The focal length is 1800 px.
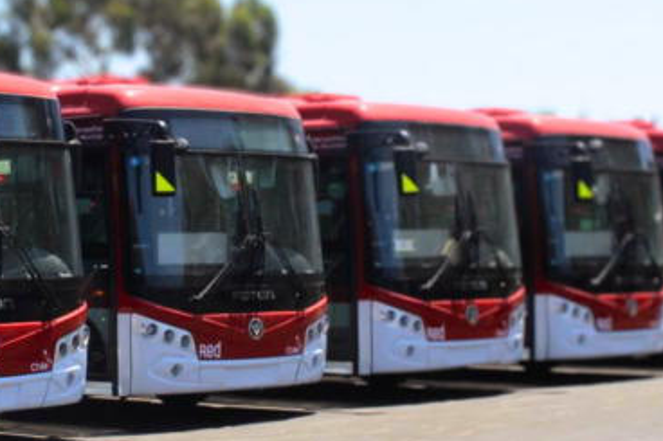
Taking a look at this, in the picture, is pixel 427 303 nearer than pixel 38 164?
No

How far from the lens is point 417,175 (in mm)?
18395

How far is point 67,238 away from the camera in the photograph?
47.6 feet

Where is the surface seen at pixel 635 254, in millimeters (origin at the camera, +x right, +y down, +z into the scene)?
(3569, 401, 21490)

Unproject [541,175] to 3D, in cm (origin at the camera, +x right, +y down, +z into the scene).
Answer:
(244, -53, 2120)

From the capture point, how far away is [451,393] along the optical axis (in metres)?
19.9

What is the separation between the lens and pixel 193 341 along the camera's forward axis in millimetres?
15565

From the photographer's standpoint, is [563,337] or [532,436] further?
[563,337]

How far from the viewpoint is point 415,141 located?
1859cm

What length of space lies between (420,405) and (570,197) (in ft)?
13.4

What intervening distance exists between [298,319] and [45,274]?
2.96 metres

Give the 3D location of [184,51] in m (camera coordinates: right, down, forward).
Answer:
(-6.12, -7.07, 74.89)

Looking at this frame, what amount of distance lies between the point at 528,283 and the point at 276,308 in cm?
559

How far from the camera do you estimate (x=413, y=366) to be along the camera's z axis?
17990mm

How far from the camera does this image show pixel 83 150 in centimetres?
1599

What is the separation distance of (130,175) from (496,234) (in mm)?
4971

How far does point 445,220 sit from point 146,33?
188ft

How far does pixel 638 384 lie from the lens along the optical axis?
20.7 meters

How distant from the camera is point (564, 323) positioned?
2073cm

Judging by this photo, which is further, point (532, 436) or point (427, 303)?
point (427, 303)

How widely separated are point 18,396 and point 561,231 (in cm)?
887
